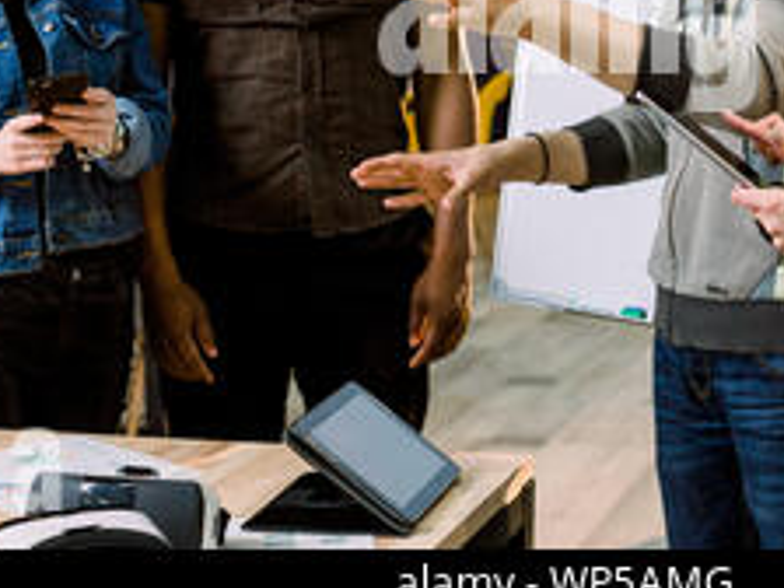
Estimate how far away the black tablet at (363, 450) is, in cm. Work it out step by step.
Opposite edges: (313, 406), (435, 506)
Actual span ≈ 17.7 cm
Apparent span = √((435 − 313)² + (506 − 406)²) = 158 px
Focal length ≈ 1620 px
Depth = focal length × actual span ÷ apparent span = 1620 × 17.7 ÷ 158 = 181.5 cm
